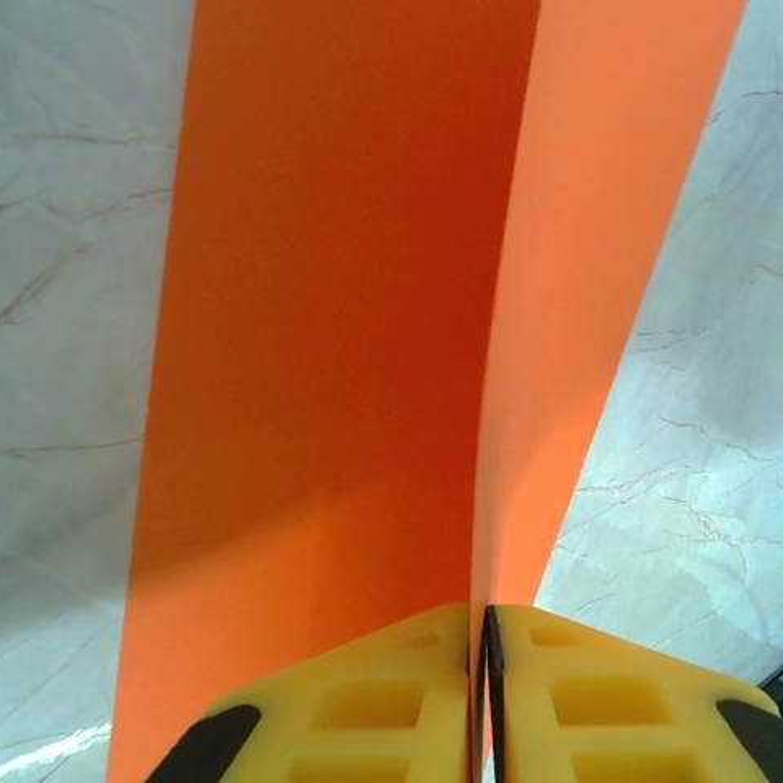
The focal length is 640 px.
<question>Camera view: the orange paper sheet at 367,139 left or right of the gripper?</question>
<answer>left</answer>
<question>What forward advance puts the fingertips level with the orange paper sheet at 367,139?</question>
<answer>30 millimeters</answer>
